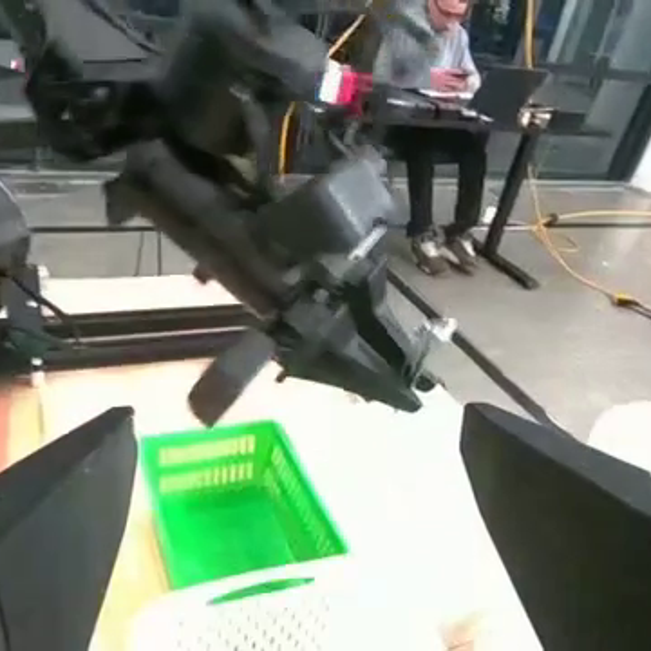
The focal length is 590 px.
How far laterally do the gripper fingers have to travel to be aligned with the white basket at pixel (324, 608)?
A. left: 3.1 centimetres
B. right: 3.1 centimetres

B. right: 3.1 centimetres

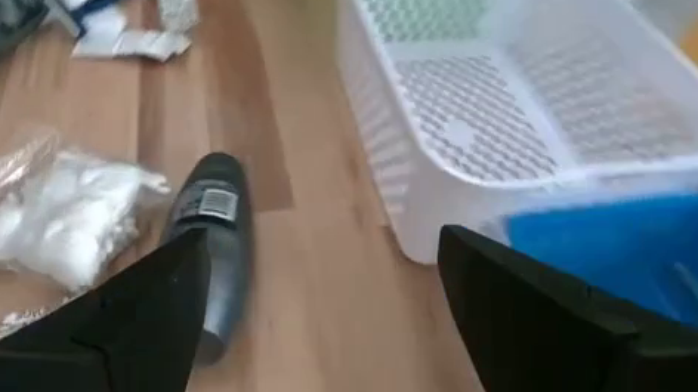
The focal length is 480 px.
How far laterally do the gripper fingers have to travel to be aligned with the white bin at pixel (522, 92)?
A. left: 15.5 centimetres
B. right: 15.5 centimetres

B. right: 15.5 centimetres

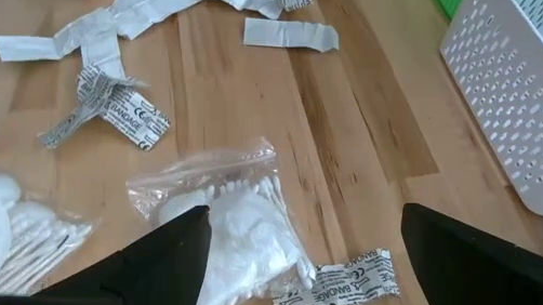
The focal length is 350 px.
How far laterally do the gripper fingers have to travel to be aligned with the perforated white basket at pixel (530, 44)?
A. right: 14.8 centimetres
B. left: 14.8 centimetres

A. right: 14.8 centimetres

